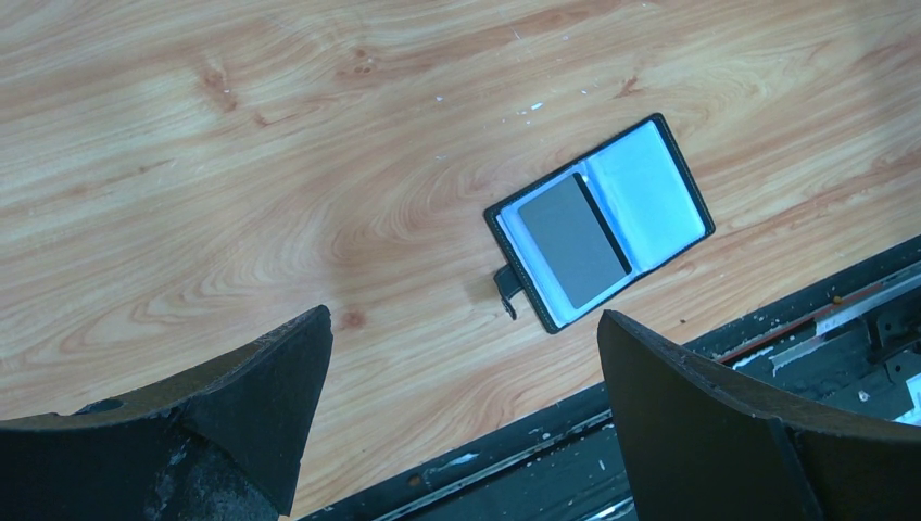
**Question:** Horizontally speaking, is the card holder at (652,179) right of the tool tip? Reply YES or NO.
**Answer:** YES.

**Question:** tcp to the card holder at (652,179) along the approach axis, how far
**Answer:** The card holder at (652,179): 0.188 m.

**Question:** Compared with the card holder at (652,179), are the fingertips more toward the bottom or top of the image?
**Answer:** The fingertips are closer to the bottom edge than the card holder at (652,179).

